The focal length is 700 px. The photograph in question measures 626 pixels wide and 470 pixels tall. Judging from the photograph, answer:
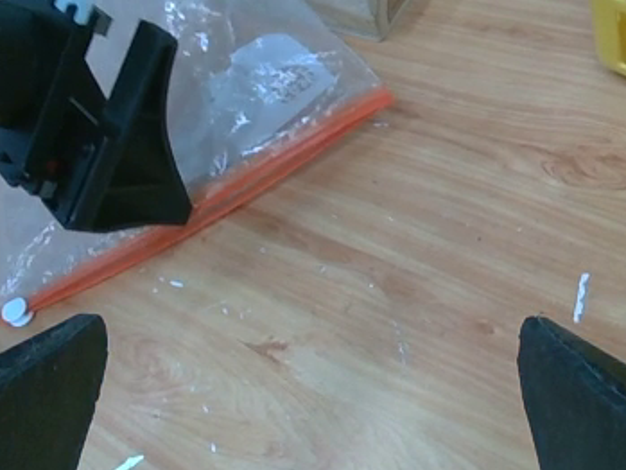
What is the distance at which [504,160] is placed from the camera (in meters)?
0.38

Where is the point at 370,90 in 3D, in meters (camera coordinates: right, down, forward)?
(0.034, -0.086, 0.414)

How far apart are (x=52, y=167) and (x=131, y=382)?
4.96 inches

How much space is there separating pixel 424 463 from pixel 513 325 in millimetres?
78

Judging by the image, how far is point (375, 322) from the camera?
357 mm

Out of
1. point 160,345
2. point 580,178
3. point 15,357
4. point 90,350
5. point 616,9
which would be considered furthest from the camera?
point 160,345

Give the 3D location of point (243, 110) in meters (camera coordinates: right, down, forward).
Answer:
(-0.042, -0.076, 0.429)

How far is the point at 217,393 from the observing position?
36.4cm

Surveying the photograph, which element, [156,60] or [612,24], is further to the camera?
[612,24]

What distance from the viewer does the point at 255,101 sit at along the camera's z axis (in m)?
0.42

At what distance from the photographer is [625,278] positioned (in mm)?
328

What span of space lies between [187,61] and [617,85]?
262 mm

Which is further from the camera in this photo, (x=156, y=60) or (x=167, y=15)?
(x=167, y=15)

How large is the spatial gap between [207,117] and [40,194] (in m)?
0.14

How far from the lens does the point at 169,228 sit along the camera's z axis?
411 mm

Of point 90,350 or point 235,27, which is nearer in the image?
point 90,350

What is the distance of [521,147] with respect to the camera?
1.248 ft

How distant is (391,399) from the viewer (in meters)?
0.34

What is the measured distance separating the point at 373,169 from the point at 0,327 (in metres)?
0.25

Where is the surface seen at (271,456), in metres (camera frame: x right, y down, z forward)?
(-0.020, 0.108, 0.339)

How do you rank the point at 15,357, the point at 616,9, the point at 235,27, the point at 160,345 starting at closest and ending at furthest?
the point at 15,357
the point at 616,9
the point at 160,345
the point at 235,27

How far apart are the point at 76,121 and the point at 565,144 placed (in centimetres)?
25.1

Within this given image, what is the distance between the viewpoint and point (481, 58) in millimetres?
419
